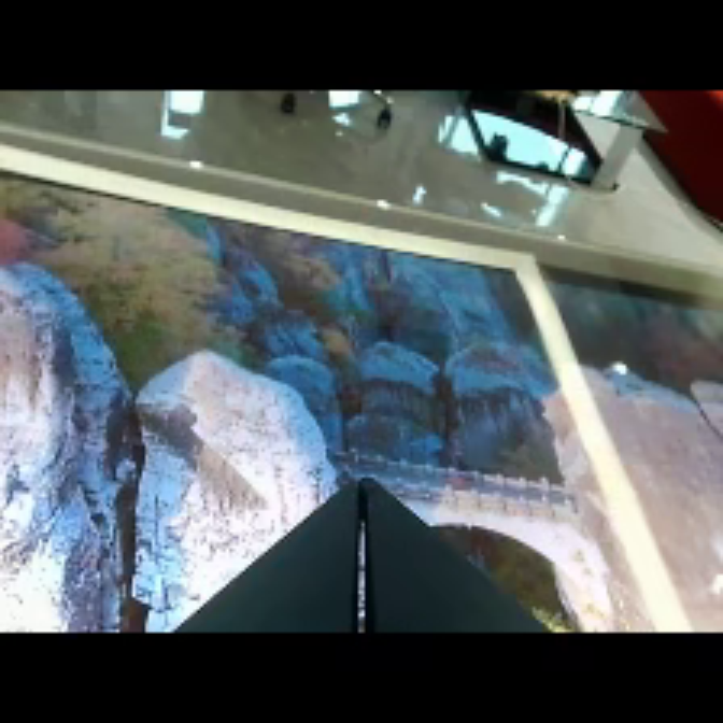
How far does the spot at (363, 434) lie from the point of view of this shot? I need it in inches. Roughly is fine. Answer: I'd estimate 29 in.
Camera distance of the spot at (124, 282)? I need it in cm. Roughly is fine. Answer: I'd estimate 79 cm.
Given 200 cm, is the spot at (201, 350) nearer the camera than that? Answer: yep
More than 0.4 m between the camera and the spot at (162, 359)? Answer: yep
